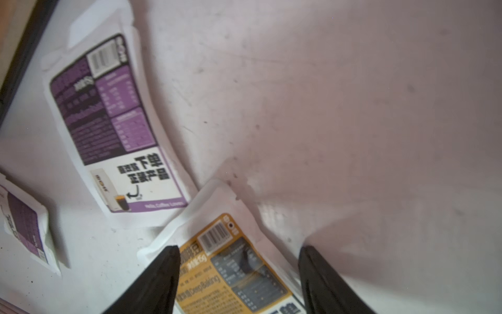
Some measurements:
Is the separation between the yellow pouch at (234, 274) and the tool tip below 4 centimetres? Answer yes or no.
Yes
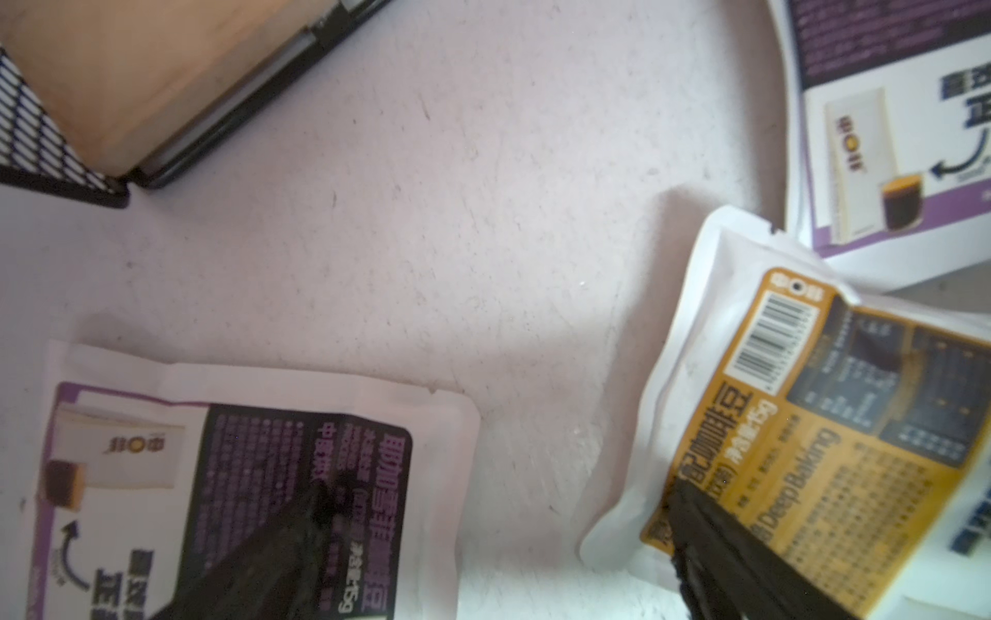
Is the separation between the yellow pouch at (793, 430) and the tool tip below 10 centimetres? Answer yes or no.
Yes
